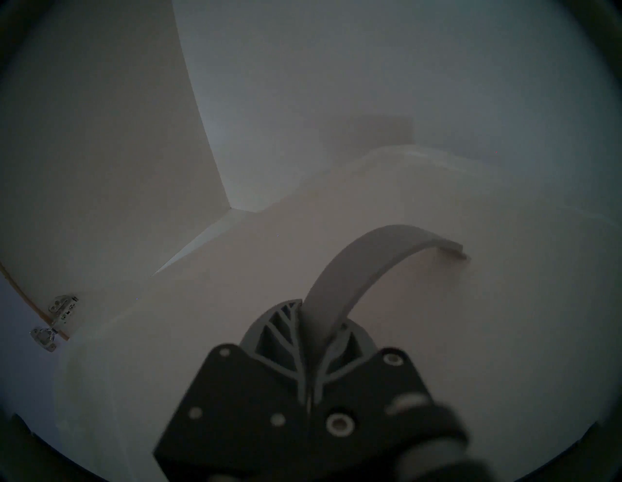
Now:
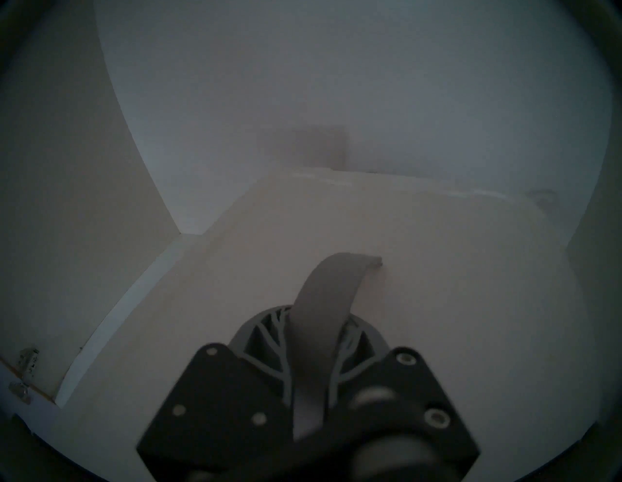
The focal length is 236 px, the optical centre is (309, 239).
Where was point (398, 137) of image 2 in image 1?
[464, 134]
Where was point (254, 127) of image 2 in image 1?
[320, 111]
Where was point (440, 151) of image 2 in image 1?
[503, 152]
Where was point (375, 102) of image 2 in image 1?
[444, 97]
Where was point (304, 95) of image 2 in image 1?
[374, 83]
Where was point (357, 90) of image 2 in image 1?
[428, 83]
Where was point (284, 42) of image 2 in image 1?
[360, 30]
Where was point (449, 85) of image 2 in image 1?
[517, 90]
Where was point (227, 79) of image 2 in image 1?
[299, 62]
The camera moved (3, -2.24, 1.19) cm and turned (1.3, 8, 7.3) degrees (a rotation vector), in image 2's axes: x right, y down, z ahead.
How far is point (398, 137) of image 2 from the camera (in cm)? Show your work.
In image 1: (464, 134)
Lens distortion: too large to triangulate
Estimated depth ≈ 36.4 cm
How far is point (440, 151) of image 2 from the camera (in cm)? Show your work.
In image 1: (503, 152)
Lens distortion: too large to triangulate
Estimated depth ≈ 36.0 cm
